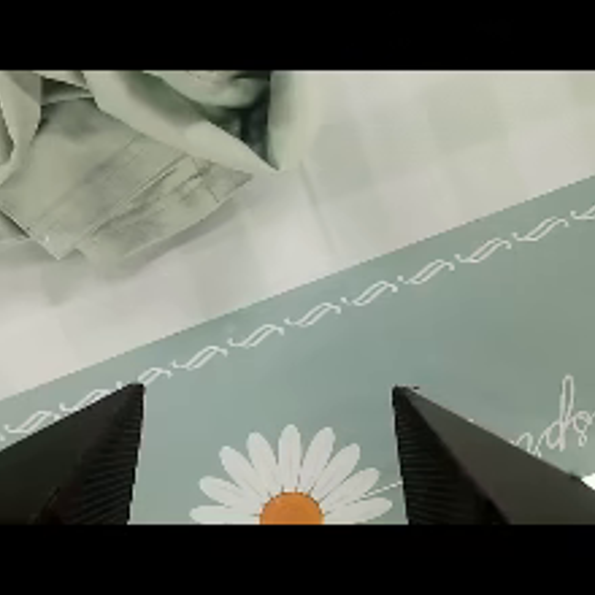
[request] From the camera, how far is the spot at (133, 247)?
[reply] 14.3 inches
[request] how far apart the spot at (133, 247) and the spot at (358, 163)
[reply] 5.3 inches
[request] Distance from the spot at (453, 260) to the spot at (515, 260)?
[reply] 1.4 inches
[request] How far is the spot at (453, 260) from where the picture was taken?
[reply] 15.0 inches
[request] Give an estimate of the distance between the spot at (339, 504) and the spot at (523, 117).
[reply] 9.8 inches
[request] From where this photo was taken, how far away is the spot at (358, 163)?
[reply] 14.5 inches
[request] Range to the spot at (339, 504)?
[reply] 15.4 inches
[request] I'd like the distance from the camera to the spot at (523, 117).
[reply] 14.7 inches
